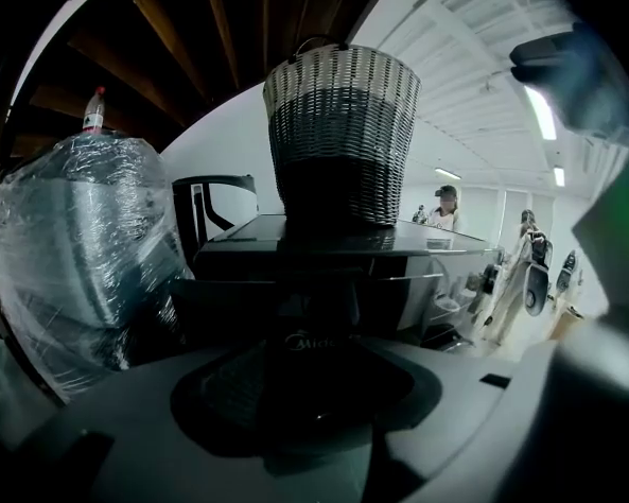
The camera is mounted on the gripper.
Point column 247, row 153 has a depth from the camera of 130.6 centimeters.
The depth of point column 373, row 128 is 28.0 centimeters.
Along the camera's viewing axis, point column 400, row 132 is 30.6 centimeters out.
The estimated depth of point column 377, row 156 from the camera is 30.0 centimeters.
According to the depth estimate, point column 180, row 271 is 49.2 centimeters from the camera.
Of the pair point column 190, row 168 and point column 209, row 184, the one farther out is point column 190, row 168.
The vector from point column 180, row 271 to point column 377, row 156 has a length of 71.8 centimeters.
